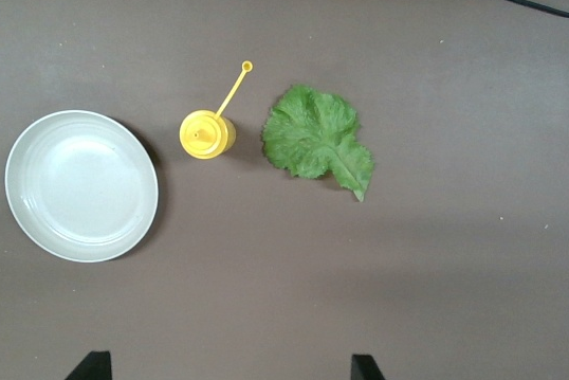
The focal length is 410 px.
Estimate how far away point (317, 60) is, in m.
0.521
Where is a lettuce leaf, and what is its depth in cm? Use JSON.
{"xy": [312, 125], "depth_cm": 52.2}
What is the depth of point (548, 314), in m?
0.585
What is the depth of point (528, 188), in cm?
55.0
